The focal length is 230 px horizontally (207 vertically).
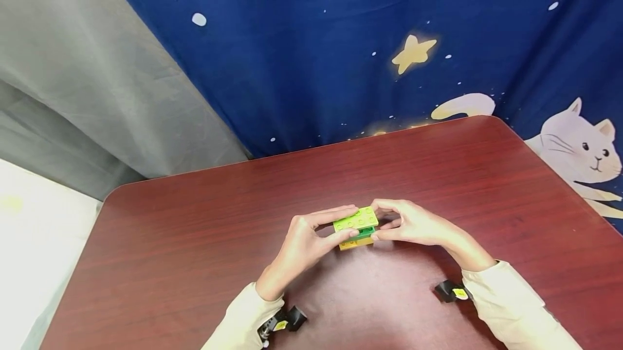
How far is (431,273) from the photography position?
38.1 cm

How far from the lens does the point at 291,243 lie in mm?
306

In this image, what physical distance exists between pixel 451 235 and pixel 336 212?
0.158 metres

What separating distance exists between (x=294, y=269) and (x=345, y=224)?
9.7 cm

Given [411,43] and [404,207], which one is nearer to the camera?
[404,207]

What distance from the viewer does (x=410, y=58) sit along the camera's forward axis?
40.9 centimetres

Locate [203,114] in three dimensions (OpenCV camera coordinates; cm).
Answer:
(-21.3, -12.4, 43.1)

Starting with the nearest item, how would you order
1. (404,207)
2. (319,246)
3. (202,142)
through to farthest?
(319,246) → (404,207) → (202,142)

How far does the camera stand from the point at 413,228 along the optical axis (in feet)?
1.092

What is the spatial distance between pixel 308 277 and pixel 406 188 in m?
0.272

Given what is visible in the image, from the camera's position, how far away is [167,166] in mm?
565

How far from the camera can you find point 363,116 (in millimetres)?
517

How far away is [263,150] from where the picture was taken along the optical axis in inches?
22.30

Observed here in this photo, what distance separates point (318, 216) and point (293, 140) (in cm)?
28.9

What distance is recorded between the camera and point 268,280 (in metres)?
0.293

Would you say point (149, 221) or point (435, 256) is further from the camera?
point (149, 221)

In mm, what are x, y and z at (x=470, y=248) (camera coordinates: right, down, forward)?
(201, 108, 301)

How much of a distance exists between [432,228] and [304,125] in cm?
34.0

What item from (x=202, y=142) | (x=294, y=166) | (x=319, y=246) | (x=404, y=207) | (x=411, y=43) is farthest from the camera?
(x=294, y=166)

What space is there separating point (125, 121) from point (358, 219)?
1.569 feet

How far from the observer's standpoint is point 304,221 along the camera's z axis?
309mm

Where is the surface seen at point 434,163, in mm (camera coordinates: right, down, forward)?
(257, -26, 507)

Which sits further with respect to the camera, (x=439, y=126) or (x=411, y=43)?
(x=439, y=126)
